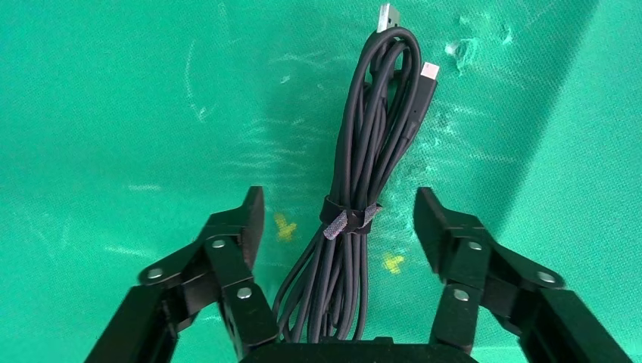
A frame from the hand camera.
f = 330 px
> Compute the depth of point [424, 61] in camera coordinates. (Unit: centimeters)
15.9
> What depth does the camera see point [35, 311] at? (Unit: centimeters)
20.6
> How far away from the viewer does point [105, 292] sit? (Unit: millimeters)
199
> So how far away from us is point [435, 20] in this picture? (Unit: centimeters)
15.6
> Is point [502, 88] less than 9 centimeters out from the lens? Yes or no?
No
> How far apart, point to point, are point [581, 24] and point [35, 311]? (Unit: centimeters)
34.3
